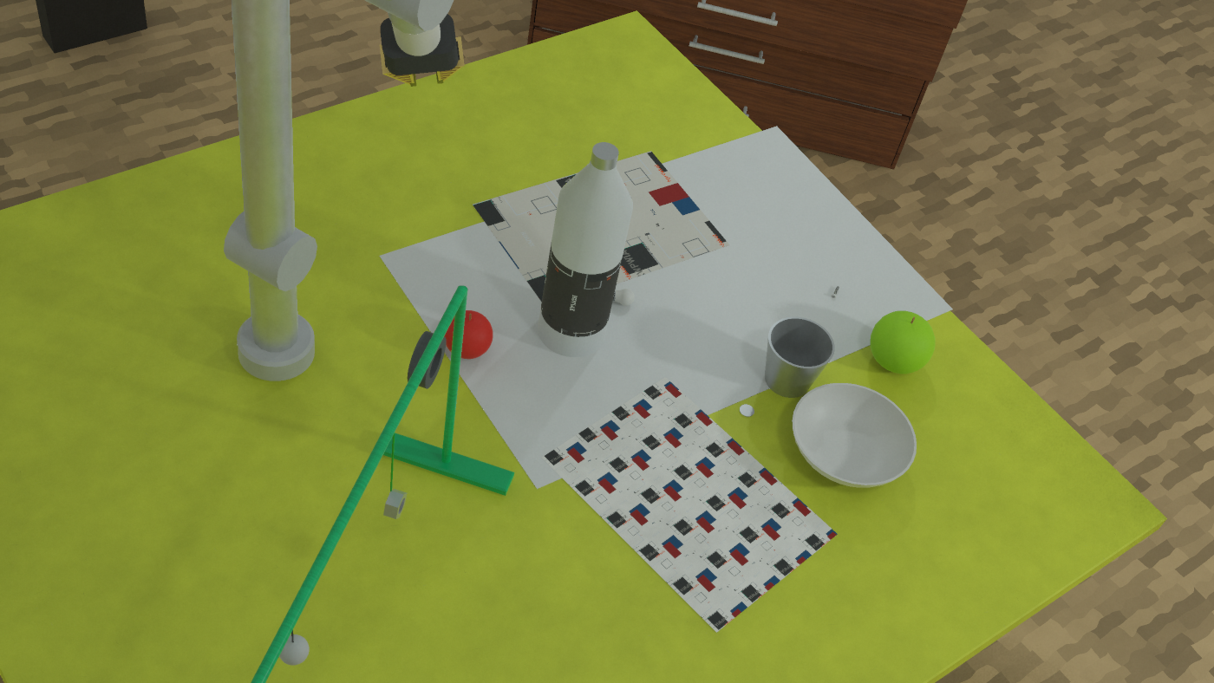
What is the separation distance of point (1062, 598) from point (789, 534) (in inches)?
40.01

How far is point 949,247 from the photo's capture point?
2.98m

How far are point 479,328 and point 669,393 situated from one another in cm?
25.4

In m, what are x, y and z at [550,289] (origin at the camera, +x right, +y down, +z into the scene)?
(-0.070, -0.063, 1.696)

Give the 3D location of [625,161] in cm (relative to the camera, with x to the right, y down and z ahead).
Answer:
(2.7, -26.3, 201.6)

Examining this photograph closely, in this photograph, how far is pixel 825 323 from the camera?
1.86m

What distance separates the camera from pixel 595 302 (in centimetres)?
168.6

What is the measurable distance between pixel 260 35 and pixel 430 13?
182 mm

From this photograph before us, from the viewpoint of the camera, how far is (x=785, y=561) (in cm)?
160.3

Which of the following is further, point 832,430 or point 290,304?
point 832,430

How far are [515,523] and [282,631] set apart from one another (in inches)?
19.53

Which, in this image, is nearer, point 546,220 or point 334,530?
point 334,530

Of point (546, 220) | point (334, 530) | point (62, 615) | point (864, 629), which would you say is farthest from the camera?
point (546, 220)

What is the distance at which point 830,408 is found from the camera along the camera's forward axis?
68.70 inches

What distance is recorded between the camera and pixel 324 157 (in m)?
1.93

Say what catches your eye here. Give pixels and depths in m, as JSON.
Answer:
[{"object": "bottle", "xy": [585, 256], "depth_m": 1.621}, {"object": "ball", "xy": [295, 650], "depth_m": 1.157}]

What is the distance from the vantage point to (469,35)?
3.22 m

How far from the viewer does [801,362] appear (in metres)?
1.79
